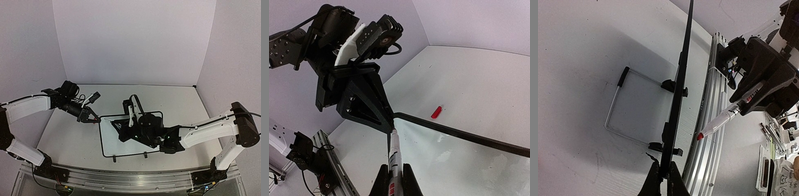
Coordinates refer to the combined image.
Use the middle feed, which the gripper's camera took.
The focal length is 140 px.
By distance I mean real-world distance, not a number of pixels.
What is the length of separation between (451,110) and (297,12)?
2.065 feet

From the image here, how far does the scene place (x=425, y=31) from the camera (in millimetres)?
750

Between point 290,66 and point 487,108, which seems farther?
point 290,66

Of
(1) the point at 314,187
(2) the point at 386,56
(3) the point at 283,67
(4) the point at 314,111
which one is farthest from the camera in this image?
(2) the point at 386,56

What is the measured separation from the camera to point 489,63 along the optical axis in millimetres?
433

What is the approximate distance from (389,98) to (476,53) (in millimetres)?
415

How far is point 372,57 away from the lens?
0.165m

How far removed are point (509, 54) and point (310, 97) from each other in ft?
2.649

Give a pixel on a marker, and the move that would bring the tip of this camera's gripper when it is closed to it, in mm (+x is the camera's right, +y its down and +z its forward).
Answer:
(393, 153), offset (-4, -8, 10)

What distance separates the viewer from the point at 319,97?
166 millimetres

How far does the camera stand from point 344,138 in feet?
1.603

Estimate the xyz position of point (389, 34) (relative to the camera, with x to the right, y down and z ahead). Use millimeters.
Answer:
(-8, -68, 138)

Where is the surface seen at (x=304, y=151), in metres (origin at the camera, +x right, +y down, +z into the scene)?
(-0.253, 0.145, 0.308)

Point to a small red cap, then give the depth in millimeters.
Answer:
[436, 111], 391 millimeters

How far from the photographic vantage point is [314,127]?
524 millimetres

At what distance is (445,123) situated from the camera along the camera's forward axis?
35.2cm

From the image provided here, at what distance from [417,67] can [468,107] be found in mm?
334

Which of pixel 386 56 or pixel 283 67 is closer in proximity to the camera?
pixel 283 67

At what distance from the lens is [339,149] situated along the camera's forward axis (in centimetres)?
45.3
